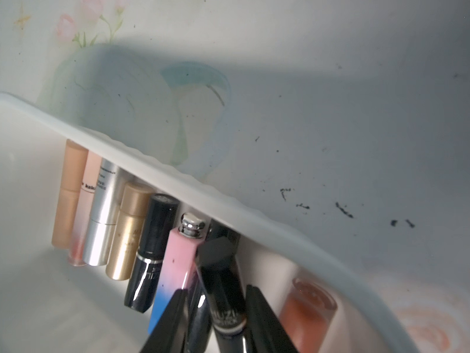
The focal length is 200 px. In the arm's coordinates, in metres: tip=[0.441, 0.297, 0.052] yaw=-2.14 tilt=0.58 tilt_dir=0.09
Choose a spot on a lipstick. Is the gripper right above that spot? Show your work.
Lipstick: at (163, 204)
Going straight down, the gripper lands at: (213, 296)
Gap right in the picture ≈ -0.043 m
Gap up in the picture ≈ 0.037 m
Picture right, in the arm's axes = (cos(yaw), sin(yaw)) = (cos(-2.14), sin(-2.14)) = (-0.539, -0.842)
Picture up, in the arm's axes = (-sin(yaw), cos(yaw)) = (0.842, -0.539)
Move = gap right * picture right + gap up * picture up = -0.043 * (-0.539, -0.842) + 0.037 * (0.842, -0.539) = (0.054, 0.016) m
New position = tip + move = (0.441, 0.297) + (0.054, 0.016) = (0.495, 0.313) m
Distance to move = sqrt(0.054^2 + 0.016^2) = 0.056 m
Lined up (within 0.02 m)? 0.056 >= 0.02, so no
